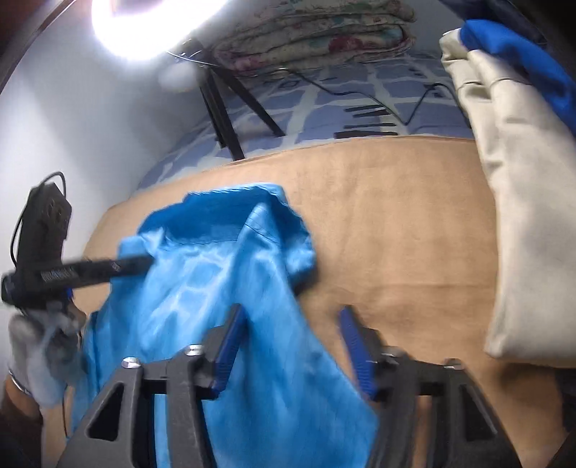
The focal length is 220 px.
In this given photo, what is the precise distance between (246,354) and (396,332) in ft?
0.267

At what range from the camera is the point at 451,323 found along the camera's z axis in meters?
0.086

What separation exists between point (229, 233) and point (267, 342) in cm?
9.3

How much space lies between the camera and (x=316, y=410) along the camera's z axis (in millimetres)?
90

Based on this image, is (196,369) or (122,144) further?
(122,144)

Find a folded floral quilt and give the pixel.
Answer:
(309, 32)

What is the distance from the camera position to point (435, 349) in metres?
0.084

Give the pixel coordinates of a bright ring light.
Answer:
[151,25]

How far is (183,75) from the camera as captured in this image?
18.31 inches

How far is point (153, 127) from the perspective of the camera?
1.417ft

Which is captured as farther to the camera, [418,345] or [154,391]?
[418,345]

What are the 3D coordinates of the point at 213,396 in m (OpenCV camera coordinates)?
(-0.029, 0.056, 0.064)

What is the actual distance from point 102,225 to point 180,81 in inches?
17.94

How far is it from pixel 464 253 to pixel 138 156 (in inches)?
23.76

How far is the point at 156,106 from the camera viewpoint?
41.9 centimetres

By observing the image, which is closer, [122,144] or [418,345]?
[418,345]

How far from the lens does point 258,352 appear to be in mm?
112

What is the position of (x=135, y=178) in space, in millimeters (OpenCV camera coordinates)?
(-373, -153, 422)

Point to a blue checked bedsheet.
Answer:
(323, 104)

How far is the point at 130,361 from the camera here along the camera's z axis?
6.3 centimetres
